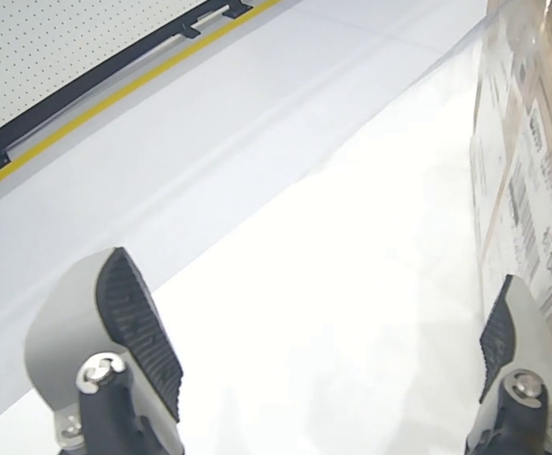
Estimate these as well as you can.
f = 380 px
<question>Estimate how far from the lens the point at 353,48 is.</question>
<answer>Roughly 5.7 feet.</answer>
<question>How far does the point at 337,93 lie from the point of view of this shot?</question>
<answer>I'd estimate 5.1 feet.</answer>
<question>Distance of the point at 204,445 from the lens?</question>
<answer>Around 0.7 feet.</answer>
<question>How far away does the point at 398,149 sit from the point where this was shot?</question>
<answer>Somewhere near 1.1 feet.</answer>
<question>I want the depth gap: how far behind the point at 355,383 is the point at 196,238?</question>
<answer>The point at 196,238 is farther by 3.5 feet.</answer>
<question>Say the depth of the point at 61,23.</question>
<answer>Estimated at 6.1 feet.</answer>
<question>how far is the point at 61,23 from the point at 398,149 in real life</question>
<answer>My estimate is 6.8 feet.</answer>
